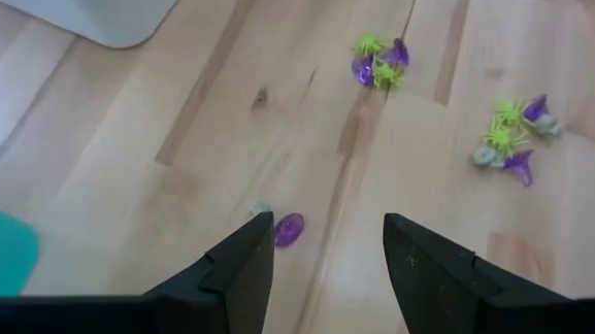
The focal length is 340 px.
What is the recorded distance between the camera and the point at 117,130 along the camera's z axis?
219 mm

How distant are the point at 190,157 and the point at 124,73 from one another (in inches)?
3.16

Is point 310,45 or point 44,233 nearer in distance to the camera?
point 44,233

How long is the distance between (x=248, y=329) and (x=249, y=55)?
0.21m

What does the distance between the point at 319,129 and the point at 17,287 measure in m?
0.20

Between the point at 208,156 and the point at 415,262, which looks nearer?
the point at 415,262

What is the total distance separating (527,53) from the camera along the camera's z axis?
0.855 ft

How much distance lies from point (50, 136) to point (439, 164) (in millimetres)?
257

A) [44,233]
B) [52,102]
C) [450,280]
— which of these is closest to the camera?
[450,280]

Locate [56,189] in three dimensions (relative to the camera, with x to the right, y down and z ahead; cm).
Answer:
(-14.8, 1.4, 20.4)

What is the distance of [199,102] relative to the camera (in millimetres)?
229

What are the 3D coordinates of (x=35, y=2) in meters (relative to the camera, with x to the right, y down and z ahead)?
(-0.169, -0.106, 0.216)

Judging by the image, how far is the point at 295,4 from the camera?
262mm

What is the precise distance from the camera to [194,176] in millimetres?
212

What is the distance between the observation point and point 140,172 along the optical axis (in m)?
0.21

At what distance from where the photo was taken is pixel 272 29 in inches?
9.96

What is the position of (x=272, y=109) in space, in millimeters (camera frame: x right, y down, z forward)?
(-17, -39, 231)

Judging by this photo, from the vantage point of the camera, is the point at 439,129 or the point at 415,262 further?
the point at 439,129

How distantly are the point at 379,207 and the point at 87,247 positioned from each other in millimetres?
177

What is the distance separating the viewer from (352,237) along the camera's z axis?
0.20 meters

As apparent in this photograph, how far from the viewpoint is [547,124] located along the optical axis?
0.23m

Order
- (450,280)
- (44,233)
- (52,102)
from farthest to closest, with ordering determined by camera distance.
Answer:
(52,102), (44,233), (450,280)

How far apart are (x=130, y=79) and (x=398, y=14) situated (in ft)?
0.68
